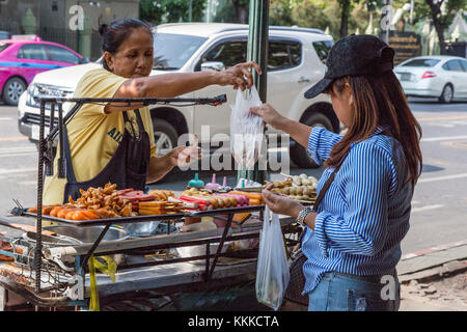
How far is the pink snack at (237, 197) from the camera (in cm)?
356.4
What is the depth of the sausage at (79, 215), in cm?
292.2
